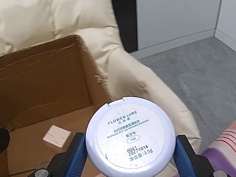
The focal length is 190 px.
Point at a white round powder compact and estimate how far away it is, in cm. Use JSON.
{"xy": [130, 141], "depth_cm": 11.0}
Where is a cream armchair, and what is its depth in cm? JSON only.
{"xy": [35, 18], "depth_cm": 46.0}
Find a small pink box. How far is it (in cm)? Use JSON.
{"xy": [56, 135], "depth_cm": 37.7}
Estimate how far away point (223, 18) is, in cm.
132.1
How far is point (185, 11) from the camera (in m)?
1.192
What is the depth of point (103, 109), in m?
0.122
